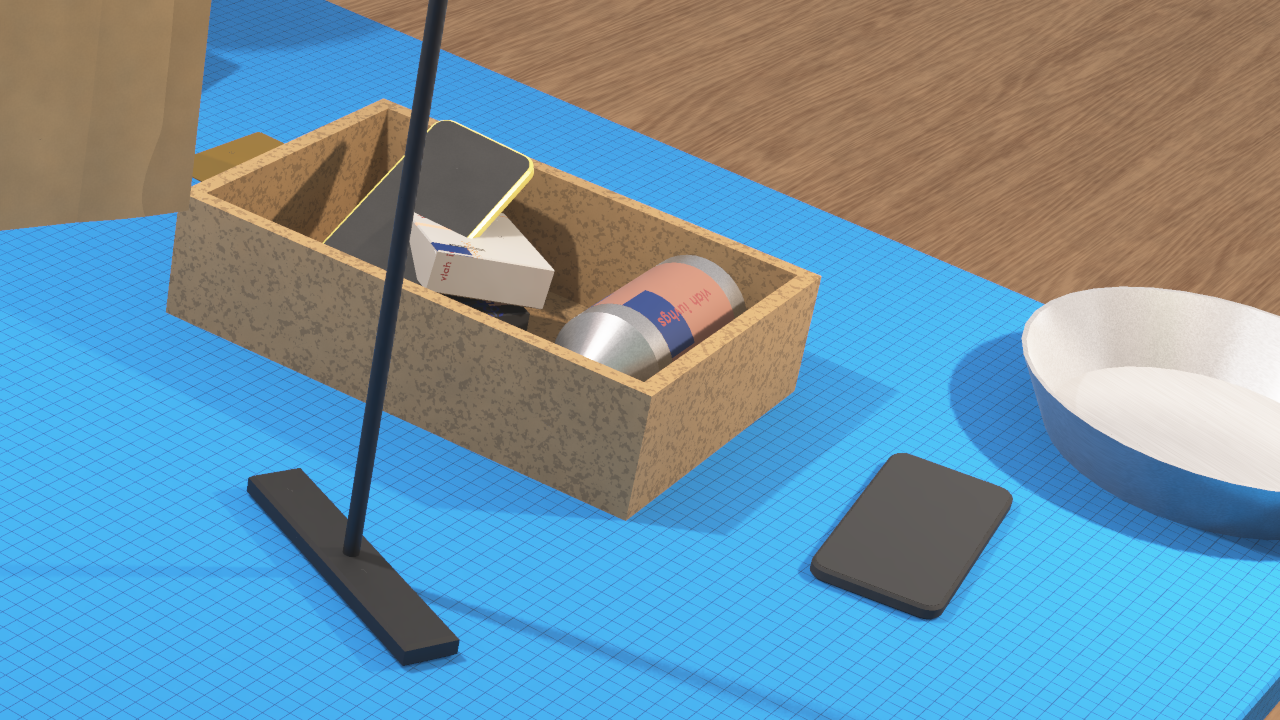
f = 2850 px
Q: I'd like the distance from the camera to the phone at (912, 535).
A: 1.51 meters
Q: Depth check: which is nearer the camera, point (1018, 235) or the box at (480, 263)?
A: the box at (480, 263)
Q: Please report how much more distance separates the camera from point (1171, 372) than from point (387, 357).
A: 0.41 meters
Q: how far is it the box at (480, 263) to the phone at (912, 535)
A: 0.28 meters
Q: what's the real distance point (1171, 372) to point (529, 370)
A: 0.47 meters
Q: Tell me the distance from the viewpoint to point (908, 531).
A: 1.51 meters
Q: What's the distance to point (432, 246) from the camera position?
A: 1.56 meters
